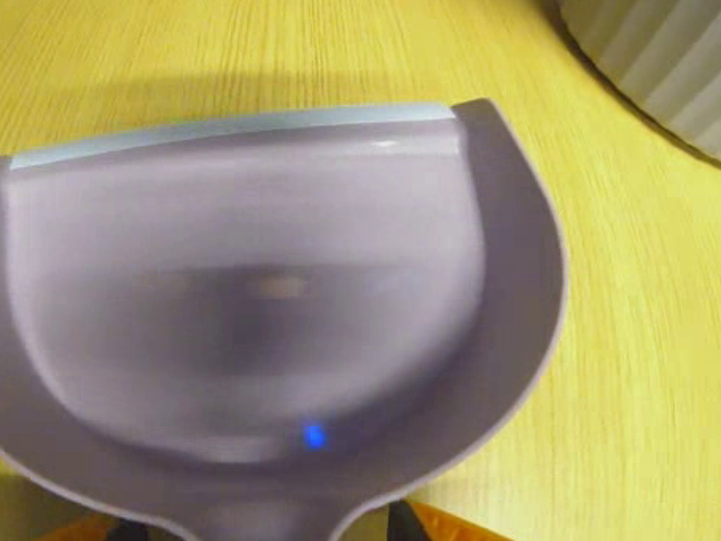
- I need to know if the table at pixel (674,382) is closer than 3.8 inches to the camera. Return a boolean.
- False
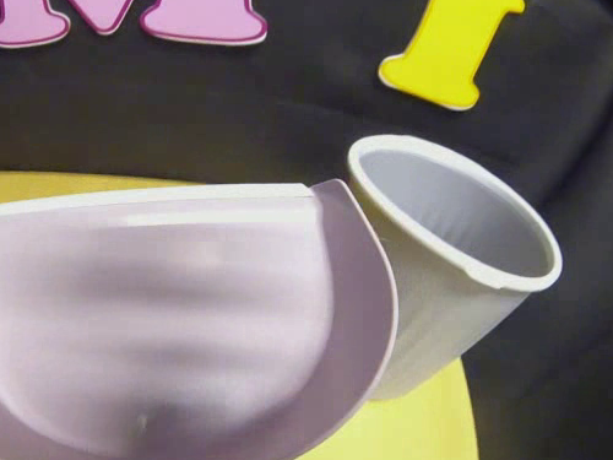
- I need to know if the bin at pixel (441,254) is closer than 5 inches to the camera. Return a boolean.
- False
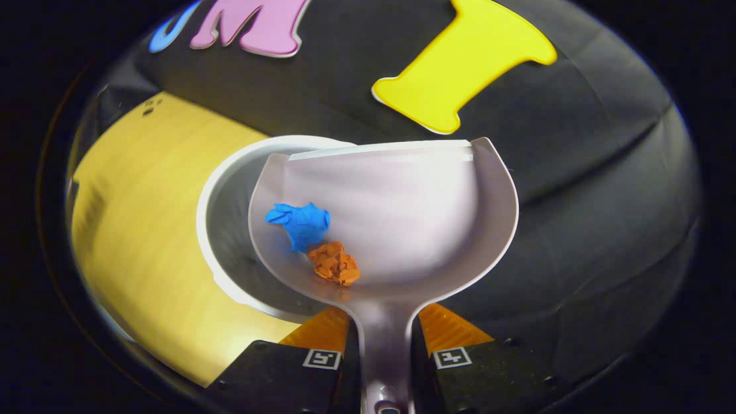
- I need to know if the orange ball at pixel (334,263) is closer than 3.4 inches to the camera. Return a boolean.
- False
